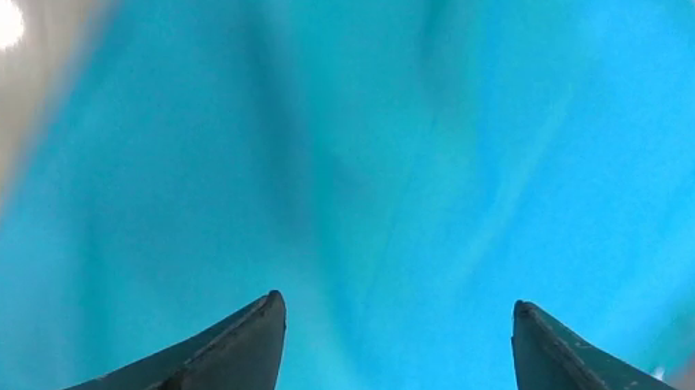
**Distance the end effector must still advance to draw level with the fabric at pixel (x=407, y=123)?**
Roughly 13.3 cm.

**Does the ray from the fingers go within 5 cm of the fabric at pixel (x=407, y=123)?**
Yes

